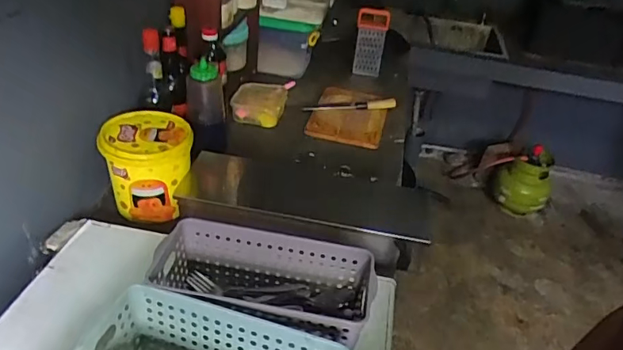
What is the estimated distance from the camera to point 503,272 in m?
2.166

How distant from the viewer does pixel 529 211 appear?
2.587 m

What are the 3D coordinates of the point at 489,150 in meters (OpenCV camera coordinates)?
(0.991, -0.139, 2.714)

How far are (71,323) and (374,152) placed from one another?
0.804m

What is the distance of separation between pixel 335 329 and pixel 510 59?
83.47 inches

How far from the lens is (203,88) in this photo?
1.096 metres

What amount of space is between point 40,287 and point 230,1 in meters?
0.841

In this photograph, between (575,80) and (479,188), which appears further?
(479,188)

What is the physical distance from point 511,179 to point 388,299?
1984 millimetres

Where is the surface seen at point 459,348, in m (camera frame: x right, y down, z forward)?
(0.542, 0.635, 1.786)

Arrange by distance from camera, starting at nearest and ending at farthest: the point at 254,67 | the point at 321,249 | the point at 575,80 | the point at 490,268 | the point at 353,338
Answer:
the point at 353,338
the point at 321,249
the point at 254,67
the point at 490,268
the point at 575,80

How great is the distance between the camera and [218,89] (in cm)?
114.6

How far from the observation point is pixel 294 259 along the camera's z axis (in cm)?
69.1

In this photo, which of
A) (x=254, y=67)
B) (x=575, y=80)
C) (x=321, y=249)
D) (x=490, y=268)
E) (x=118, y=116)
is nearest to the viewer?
(x=321, y=249)

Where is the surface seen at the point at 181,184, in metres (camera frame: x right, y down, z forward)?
(-0.252, 0.019, 0.940)

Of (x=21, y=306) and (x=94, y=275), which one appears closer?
(x=21, y=306)

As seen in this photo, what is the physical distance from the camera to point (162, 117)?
991mm

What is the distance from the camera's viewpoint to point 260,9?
1532mm

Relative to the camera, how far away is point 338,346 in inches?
21.11

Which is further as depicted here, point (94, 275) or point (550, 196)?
point (550, 196)

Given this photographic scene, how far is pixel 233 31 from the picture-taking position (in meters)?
1.382

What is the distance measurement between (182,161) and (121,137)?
120mm

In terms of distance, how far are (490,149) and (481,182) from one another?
223 mm
